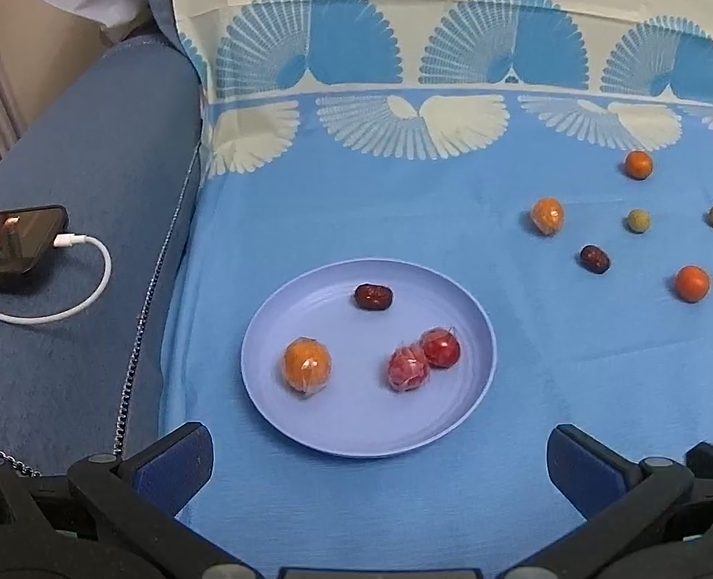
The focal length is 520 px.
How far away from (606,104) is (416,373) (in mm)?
615

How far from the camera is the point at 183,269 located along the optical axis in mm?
515

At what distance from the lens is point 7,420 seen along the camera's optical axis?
239 millimetres

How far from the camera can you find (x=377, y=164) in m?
0.642

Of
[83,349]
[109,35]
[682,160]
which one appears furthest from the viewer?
[109,35]

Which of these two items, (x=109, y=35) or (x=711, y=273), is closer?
(x=711, y=273)

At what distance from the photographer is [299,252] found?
0.531m

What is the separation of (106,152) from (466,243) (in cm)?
37.5

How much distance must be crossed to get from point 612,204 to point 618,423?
0.987 feet

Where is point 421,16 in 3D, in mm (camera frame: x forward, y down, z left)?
(668, -397, -89)

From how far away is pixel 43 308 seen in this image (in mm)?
290

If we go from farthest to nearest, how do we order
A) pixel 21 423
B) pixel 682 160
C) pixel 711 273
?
pixel 682 160
pixel 711 273
pixel 21 423

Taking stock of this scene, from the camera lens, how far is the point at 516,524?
0.313 meters

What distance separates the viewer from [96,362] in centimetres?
32.7

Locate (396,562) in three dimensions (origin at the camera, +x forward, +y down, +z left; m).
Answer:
(0.301, 0.178, -0.025)

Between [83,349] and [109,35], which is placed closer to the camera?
[83,349]

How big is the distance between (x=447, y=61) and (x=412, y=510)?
2.062 feet

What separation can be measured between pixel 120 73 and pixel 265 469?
526mm

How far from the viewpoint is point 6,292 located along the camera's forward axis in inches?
11.21

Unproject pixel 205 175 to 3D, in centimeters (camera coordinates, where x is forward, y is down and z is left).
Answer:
(64.9, -15.1, 19.9)

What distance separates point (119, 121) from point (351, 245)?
288 mm

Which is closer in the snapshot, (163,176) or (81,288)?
(81,288)

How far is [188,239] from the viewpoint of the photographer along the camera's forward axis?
550 mm
